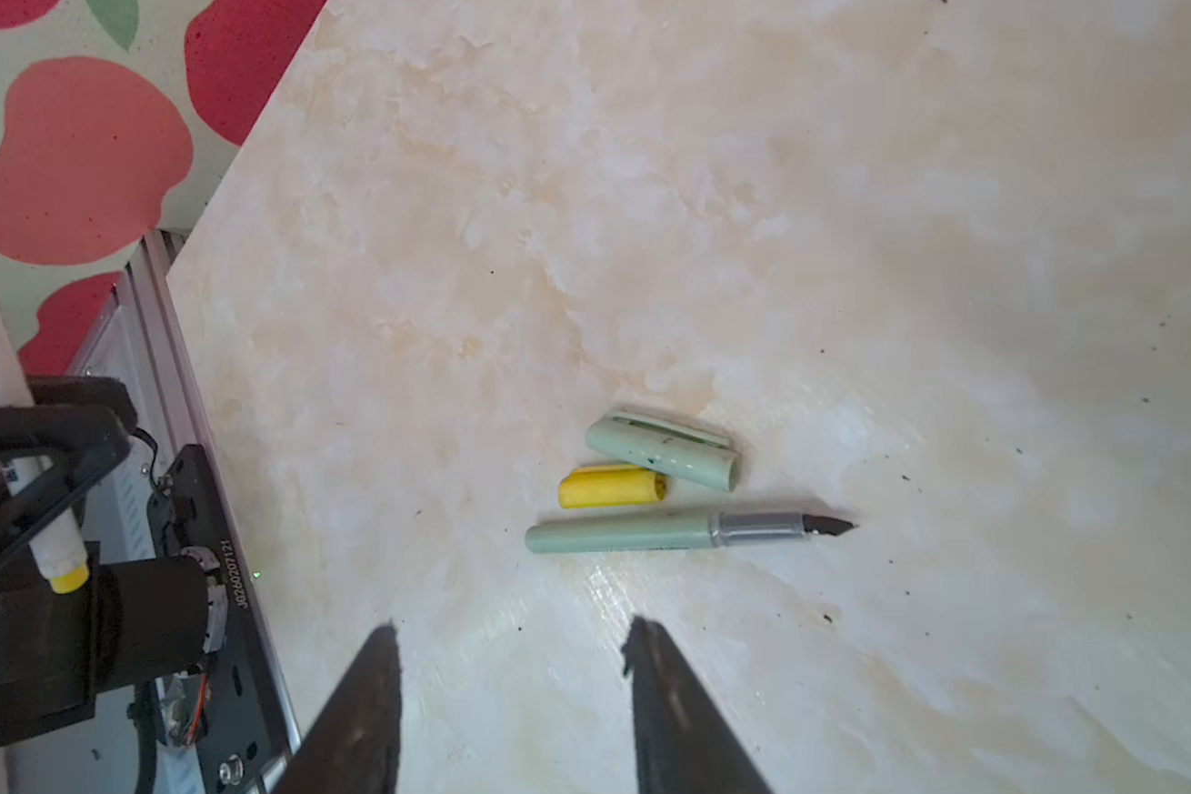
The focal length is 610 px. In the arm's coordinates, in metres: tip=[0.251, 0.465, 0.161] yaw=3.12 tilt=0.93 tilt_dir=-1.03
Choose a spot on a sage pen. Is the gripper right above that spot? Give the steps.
Sage pen: at (700, 528)
Where the gripper would land: (755, 563)
Error right in the picture ≈ -0.014 m
Error up in the picture ≈ 0.012 m
Picture right, in the arm's axes = (cos(yaw), sin(yaw)) = (cos(3.12), sin(3.12)) = (-1.000, 0.022)
Picture up, in the arm's axes = (-sin(yaw), cos(yaw)) = (-0.022, -1.000)
Move = error right × picture right + error up × picture up = -0.014 × (-1.000, 0.022) + 0.012 × (-0.022, -1.000) = (0.014, -0.012) m
Goal = tip + move = (0.251, 0.465) + (0.014, -0.012) = (0.265, 0.453) m
Distance to move = √(0.014² + (-0.012)²) = 0.018 m
Lined up (within 0.02 m)? 0.018 < 0.02, so yes
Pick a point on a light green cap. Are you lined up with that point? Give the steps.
Light green cap: at (688, 453)
Where the gripper would land: (755, 563)
Error right in the picture ≈ -0.016 m
Error up in the picture ≈ 0.036 m
Picture right, in the arm's axes = (cos(yaw), sin(yaw)) = (cos(3.12), sin(3.12)) = (-1.000, 0.022)
Picture up, in the arm's axes = (-sin(yaw), cos(yaw)) = (-0.022, -1.000)
Move = error right × picture right + error up × picture up = -0.016 × (-1.000, 0.022) + 0.036 × (-0.022, -1.000) = (0.015, -0.036) m
Goal = tip + move = (0.251, 0.465) + (0.015, -0.036) = (0.266, 0.429) m
Distance to move = √(0.015² + (-0.036)²) = 0.039 m
Lined up (within 0.02 m)? 0.039 ≥ 0.02, so no
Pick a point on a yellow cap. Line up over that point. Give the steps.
Yellow cap: at (597, 487)
Where the gripper would land: (755, 563)
Error right in the picture ≈ -0.054 m
Error up in the picture ≈ 0.025 m
Picture right, in the arm's axes = (cos(yaw), sin(yaw)) = (cos(3.12), sin(3.12)) = (-1.000, 0.022)
Picture up, in the arm's axes = (-sin(yaw), cos(yaw)) = (-0.022, -1.000)
Move = error right × picture right + error up × picture up = -0.054 × (-1.000, 0.022) + 0.025 × (-0.022, -1.000) = (0.053, -0.026) m
Goal = tip + move = (0.251, 0.465) + (0.053, -0.026) = (0.304, 0.439) m
Distance to move = √(0.053² + (-0.026)²) = 0.059 m
Lined up already (within 0.02 m)? 0.059 ≥ 0.02, so no
